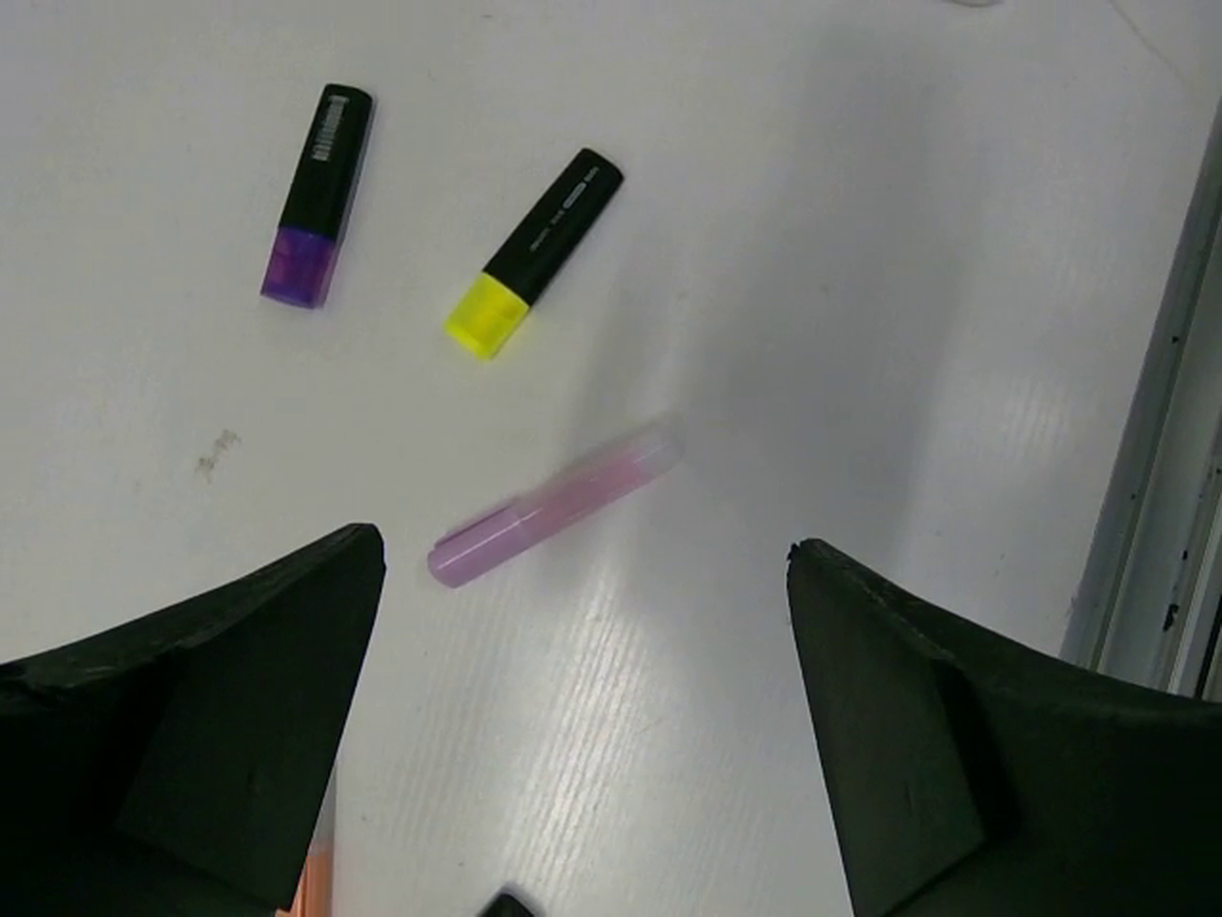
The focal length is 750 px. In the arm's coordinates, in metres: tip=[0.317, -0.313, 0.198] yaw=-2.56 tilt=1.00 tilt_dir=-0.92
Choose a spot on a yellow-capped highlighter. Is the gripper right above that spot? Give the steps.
Yellow-capped highlighter: pixel (531, 256)
Going straight down, the gripper lands at: (644, 550)
Offset right in the picture ≈ -0.047 m
Offset up in the picture ≈ 0.127 m
Picture right, in the arm's axes = (cos(yaw), sin(yaw)) = (cos(-2.56), sin(-2.56)) = (-0.836, -0.549)
Picture up, in the arm's axes = (-sin(yaw), cos(yaw)) = (0.549, -0.836)
Move = offset right · picture right + offset up · picture up = -0.047 · (-0.836, -0.549) + 0.127 · (0.549, -0.836) = (0.109, -0.080) m
New position = tip + move = (0.317, -0.313) + (0.109, -0.080) = (0.426, -0.393) m
Length of the move = √(0.109² + (-0.080)²) = 0.135 m
Lined up (within 0.02 m)? 0.135 ≥ 0.02, so no
